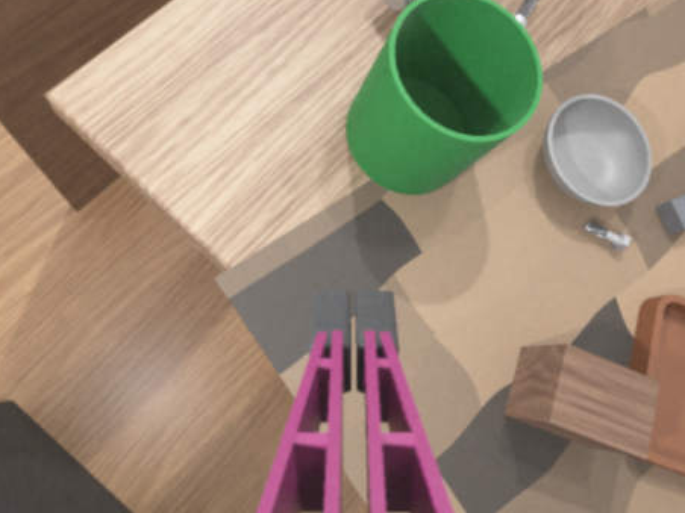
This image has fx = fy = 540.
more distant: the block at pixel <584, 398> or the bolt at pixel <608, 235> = the bolt
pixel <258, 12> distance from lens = 37 cm
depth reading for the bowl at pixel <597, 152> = 41 cm
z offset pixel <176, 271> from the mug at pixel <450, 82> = 63 cm
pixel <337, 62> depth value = 38 cm
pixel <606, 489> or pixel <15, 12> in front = pixel <606, 489>
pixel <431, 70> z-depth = 37 cm
